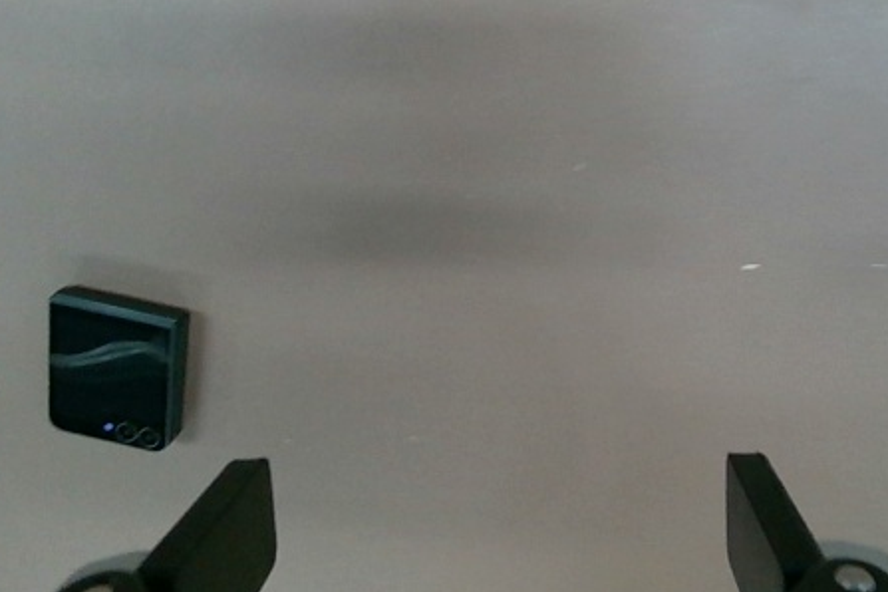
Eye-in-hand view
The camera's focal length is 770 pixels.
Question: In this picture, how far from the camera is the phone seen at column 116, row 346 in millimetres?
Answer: 410 millimetres

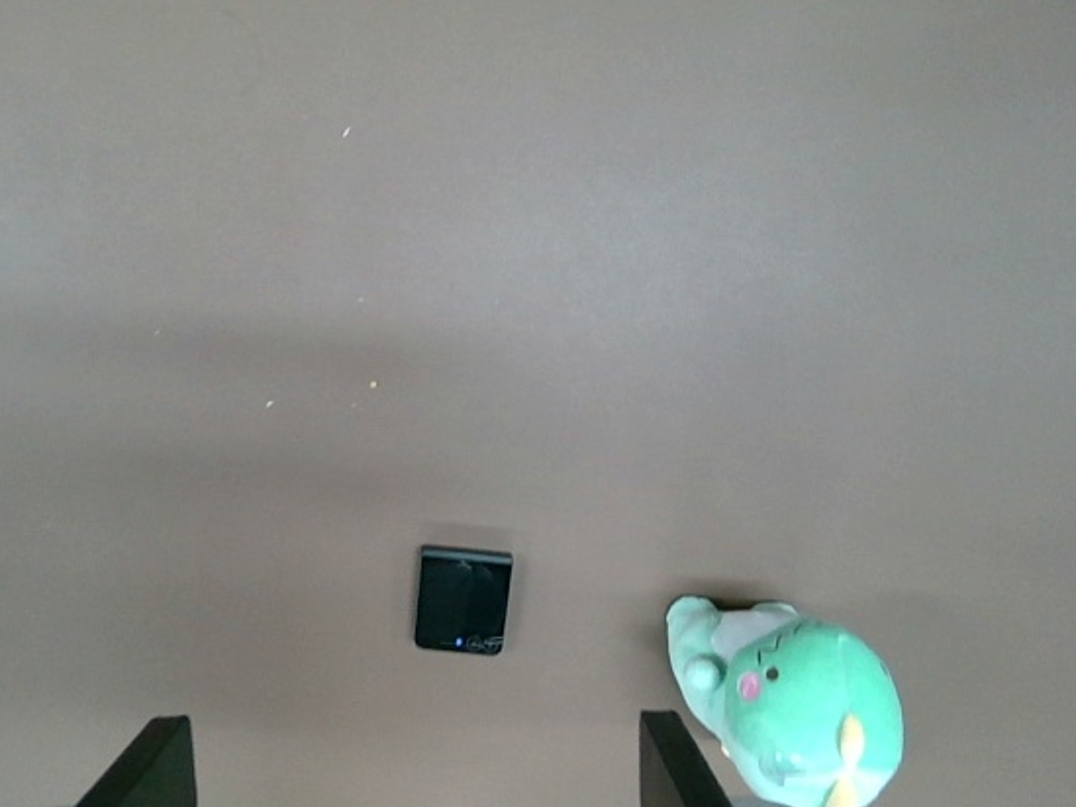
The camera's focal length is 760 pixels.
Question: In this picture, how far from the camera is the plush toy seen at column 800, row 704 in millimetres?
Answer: 439 millimetres

